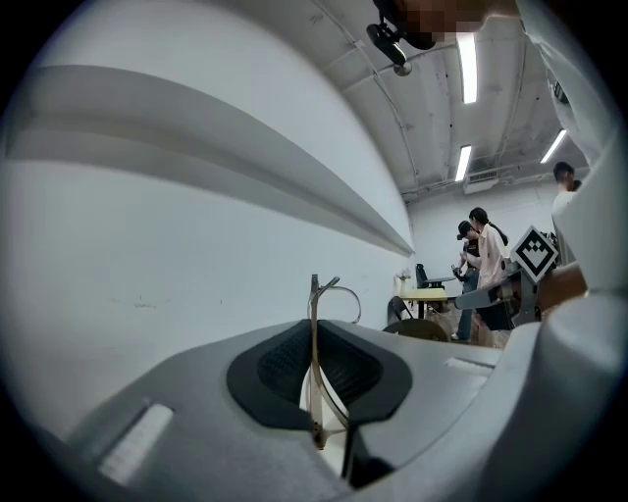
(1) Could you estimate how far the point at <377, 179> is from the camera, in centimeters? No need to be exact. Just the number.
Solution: 123
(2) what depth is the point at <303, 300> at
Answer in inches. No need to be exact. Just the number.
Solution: 21
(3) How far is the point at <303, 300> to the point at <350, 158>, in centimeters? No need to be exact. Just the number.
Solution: 79
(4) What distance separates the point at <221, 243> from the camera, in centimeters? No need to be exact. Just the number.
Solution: 35
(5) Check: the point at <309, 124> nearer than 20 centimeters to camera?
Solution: Nope
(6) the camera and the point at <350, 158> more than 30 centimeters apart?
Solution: Yep
